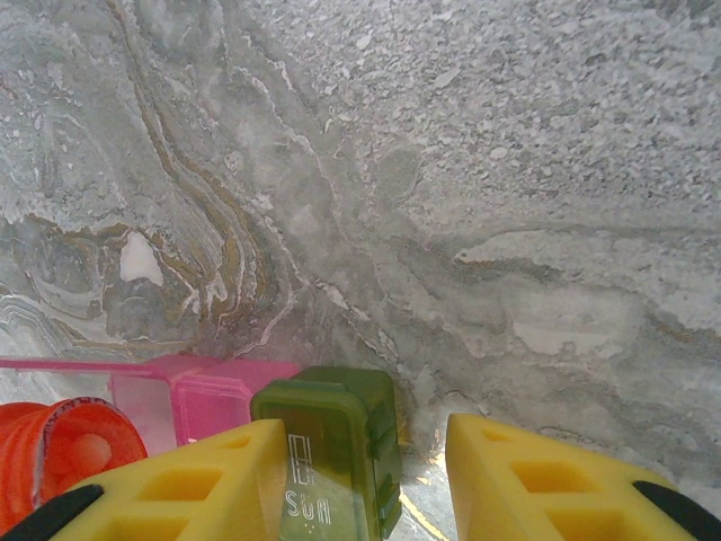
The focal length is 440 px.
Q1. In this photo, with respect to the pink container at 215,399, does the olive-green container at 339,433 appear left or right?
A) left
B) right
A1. B

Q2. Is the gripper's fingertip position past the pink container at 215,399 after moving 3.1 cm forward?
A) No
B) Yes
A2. B

